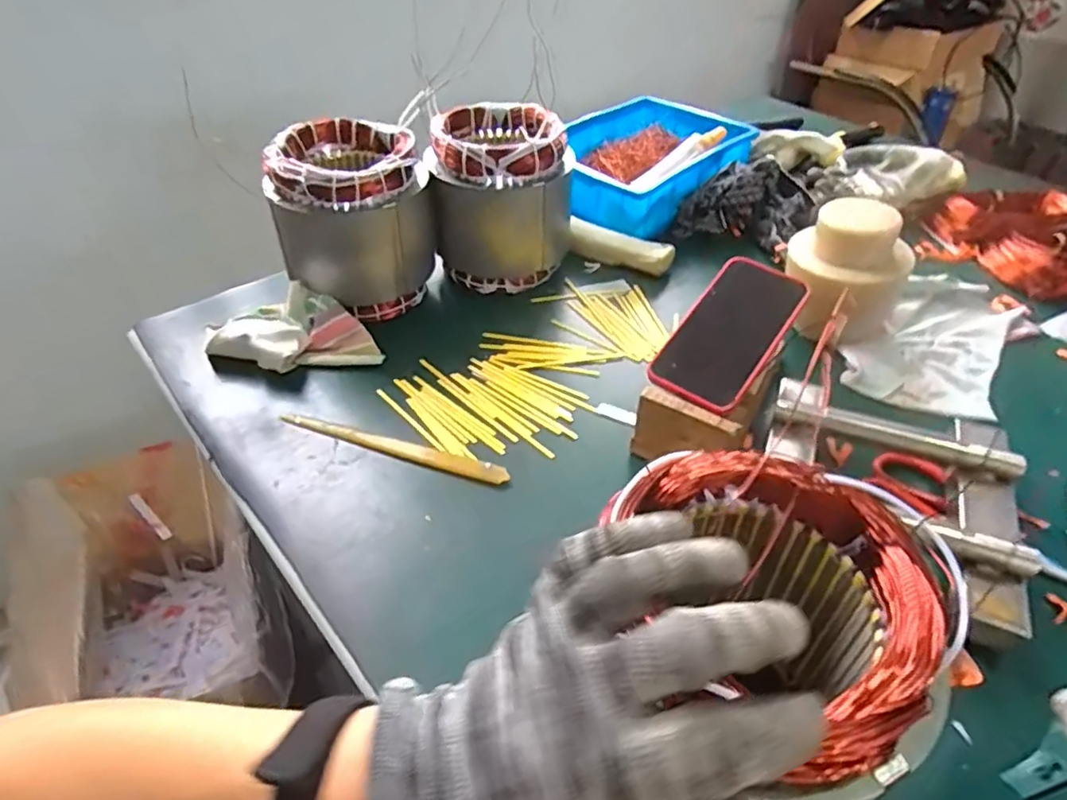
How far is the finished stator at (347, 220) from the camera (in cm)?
65.4
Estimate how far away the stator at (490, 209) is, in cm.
70.1
